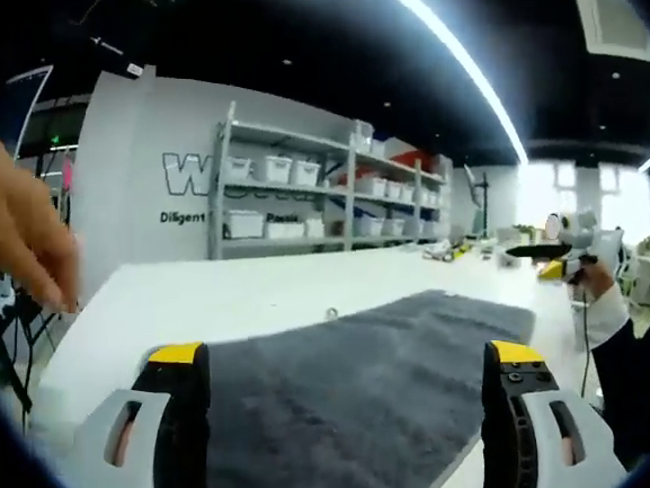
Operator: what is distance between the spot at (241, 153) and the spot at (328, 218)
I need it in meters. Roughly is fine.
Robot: The spot at (328, 218) lies at a distance from the spot at (241, 153) of about 1.5 m.
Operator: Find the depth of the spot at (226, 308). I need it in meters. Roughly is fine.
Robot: The spot at (226, 308) is at a depth of 0.5 m.
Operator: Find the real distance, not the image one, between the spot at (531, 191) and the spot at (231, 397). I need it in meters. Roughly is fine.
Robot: The straight-line distance between the spot at (531, 191) and the spot at (231, 397) is 6.2 m.
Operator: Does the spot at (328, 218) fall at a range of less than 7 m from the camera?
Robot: yes
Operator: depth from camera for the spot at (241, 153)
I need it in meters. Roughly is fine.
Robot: Seen from the camera, the spot at (241, 153) lies at a depth of 2.5 m.
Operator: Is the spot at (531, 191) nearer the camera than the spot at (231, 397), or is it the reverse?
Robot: Of the spot at (531, 191) and the spot at (231, 397), the lower depth value goes to the spot at (231, 397).
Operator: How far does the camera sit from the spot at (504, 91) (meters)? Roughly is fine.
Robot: The camera sees the spot at (504, 91) at a depth of 2.1 m.
